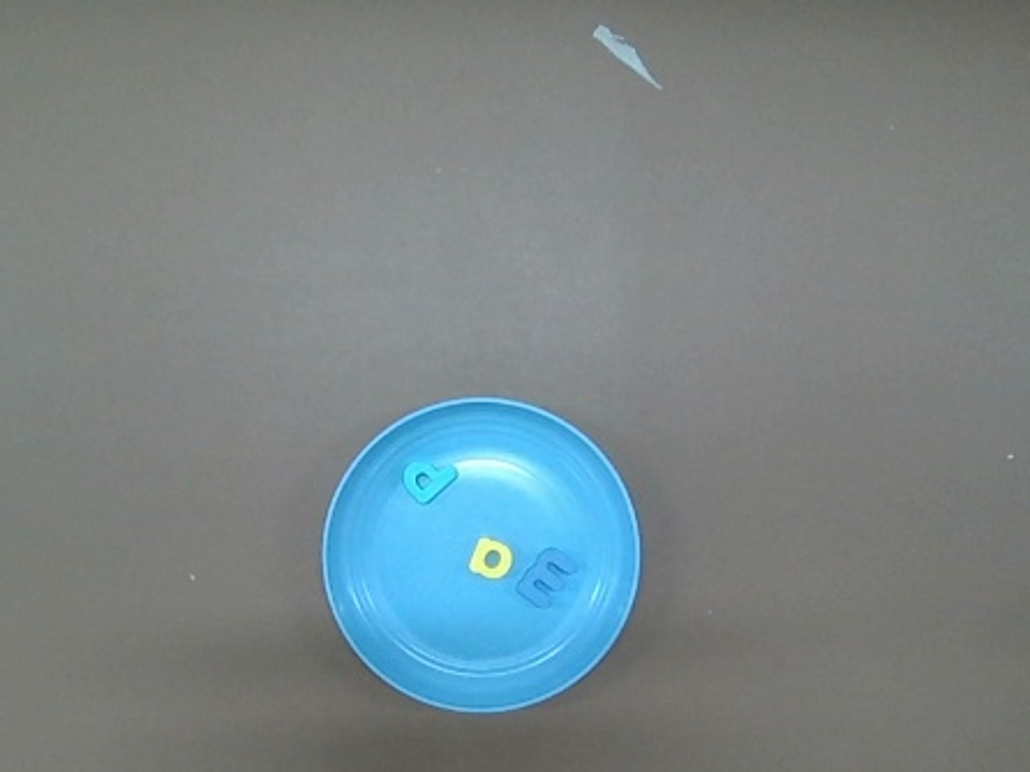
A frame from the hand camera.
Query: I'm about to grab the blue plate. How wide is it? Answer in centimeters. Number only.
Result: 19.8
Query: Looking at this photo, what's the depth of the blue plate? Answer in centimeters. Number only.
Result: 57.6
